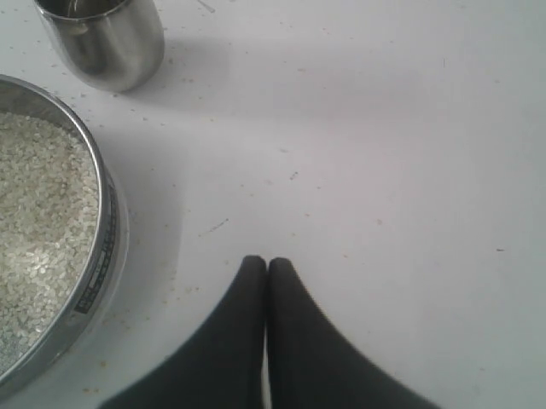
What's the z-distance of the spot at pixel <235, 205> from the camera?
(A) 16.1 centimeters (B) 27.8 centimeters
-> B
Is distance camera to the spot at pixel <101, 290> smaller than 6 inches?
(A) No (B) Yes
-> A
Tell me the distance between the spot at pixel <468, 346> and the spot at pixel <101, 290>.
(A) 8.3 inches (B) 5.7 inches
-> A
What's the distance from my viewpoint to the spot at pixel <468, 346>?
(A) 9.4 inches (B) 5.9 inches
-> A
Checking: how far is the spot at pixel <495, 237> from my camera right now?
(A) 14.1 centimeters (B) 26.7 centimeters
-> B
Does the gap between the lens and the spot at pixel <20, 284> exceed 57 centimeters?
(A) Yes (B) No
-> B
